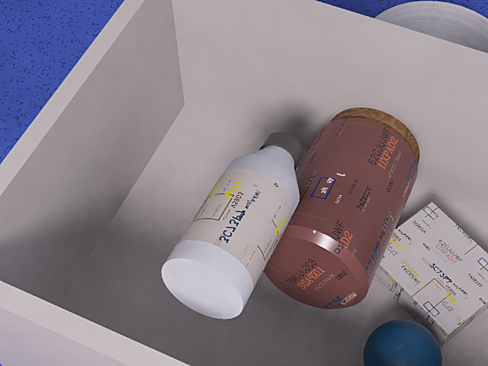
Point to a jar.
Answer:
(345, 209)

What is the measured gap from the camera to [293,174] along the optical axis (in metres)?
0.51

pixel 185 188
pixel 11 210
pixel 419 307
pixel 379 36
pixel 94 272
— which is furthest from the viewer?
pixel 185 188

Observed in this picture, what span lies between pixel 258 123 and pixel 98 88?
19.0cm

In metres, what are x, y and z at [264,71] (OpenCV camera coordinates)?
(0.017, -0.093, 0.619)

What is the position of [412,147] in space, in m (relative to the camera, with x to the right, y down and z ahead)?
(0.134, -0.028, 0.591)

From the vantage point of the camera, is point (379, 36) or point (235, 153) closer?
point (379, 36)

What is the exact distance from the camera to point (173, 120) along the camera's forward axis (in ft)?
2.29

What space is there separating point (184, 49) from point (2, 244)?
0.806 ft

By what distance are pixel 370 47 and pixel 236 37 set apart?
4.52 inches

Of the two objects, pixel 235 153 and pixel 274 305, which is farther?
pixel 235 153

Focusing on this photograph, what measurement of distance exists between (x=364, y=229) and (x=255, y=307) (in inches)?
5.02

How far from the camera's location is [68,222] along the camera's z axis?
0.56 m

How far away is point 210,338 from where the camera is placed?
1.919 ft

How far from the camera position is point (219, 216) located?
1.516ft

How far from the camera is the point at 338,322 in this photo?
1.939 ft

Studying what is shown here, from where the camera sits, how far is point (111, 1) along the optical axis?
0.79 m

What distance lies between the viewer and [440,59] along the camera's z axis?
0.53 meters

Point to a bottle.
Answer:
[236,229]
